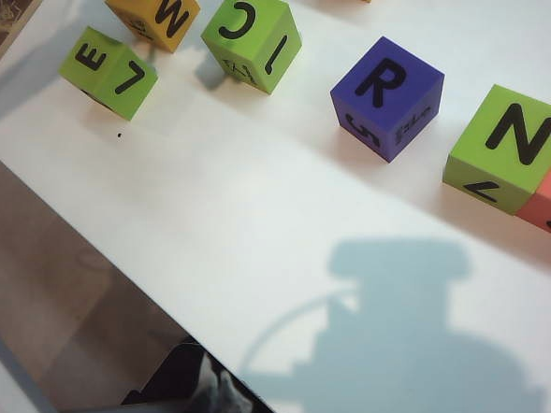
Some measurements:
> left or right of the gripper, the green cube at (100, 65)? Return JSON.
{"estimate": "left"}
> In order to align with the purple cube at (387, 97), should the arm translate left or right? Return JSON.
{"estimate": "right"}
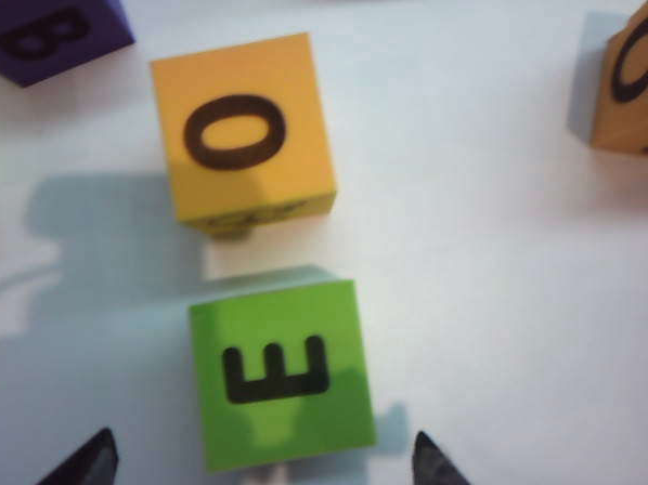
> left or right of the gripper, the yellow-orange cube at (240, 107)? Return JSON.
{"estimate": "left"}
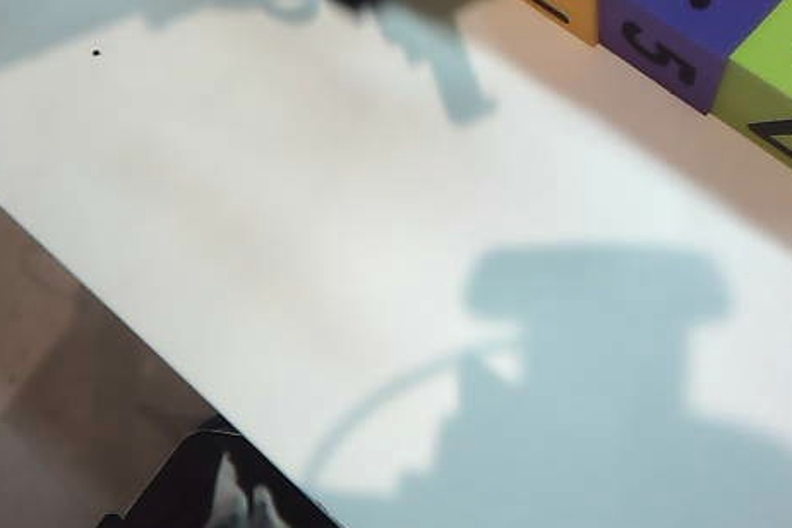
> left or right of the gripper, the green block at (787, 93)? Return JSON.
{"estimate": "right"}
